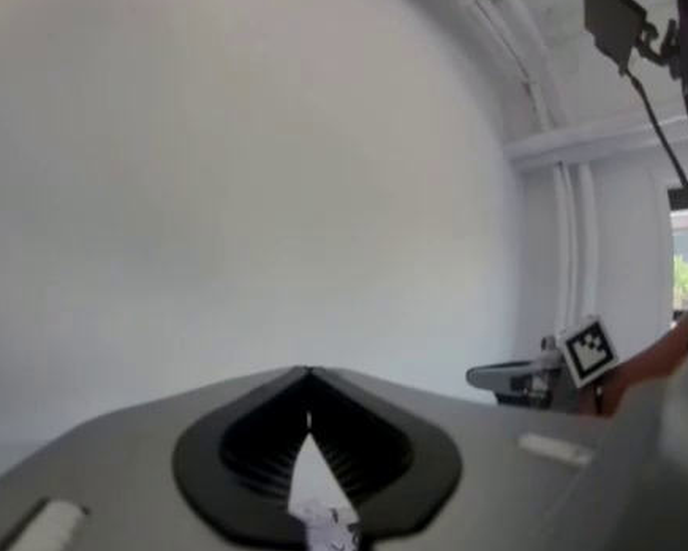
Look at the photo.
What's the distance from my viewpoint to the surface at (95, 135)?
Answer: Looks like 0.294 m.
Is it the surface at (516, 338) or the surface at (102, 135) that's farther from the camera?
Answer: The surface at (516, 338) is further.
what is distance of the surface at (149, 382) to the camera
Answer: Maybe 0.398 m.
From where the camera sits, does the surface at (381, 165) lie nearer than the surface at (151, 117)? Yes or no?
Answer: no
Range to the surface at (283, 79)?
Answer: Roughly 0.540 m from the viewpoint.
